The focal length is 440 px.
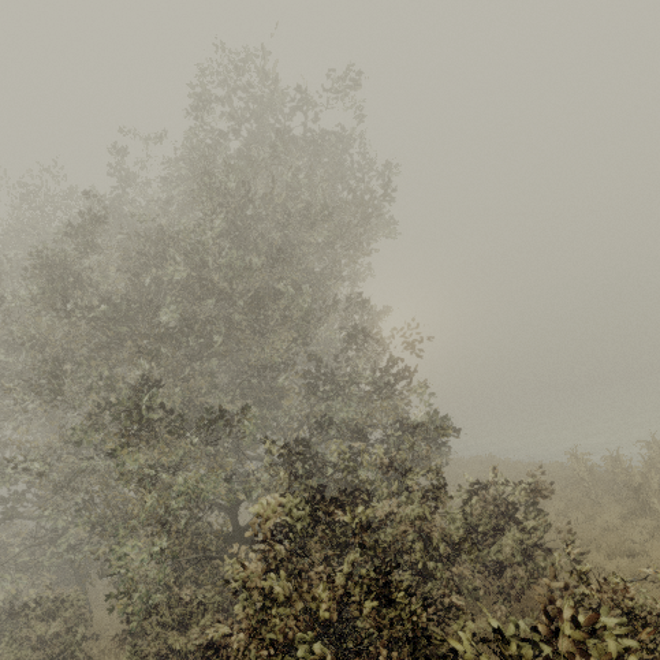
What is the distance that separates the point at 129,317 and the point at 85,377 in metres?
1.69

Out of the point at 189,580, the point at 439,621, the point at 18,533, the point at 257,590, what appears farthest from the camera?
the point at 18,533

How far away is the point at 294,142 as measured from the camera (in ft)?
45.3

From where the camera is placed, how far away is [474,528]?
35.2 ft

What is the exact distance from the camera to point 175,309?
9.90 meters

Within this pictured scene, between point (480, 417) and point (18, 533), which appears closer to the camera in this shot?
point (18, 533)

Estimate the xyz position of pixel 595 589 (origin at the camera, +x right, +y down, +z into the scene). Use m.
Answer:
(3.16, 3.14, 5.35)

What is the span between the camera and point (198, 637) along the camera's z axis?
27.6ft

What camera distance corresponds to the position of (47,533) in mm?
18166

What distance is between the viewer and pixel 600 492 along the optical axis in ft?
55.6

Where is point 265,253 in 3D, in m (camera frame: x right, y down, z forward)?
(-1.74, -1.97, 11.44)

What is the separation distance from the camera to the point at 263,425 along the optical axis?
13.3 meters

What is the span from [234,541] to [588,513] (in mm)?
11932

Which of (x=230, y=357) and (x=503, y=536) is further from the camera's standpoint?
(x=230, y=357)

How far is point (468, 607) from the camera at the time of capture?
10867 millimetres

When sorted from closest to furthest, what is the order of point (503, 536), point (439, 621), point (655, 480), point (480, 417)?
point (439, 621)
point (503, 536)
point (655, 480)
point (480, 417)

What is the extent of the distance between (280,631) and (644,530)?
13.1m
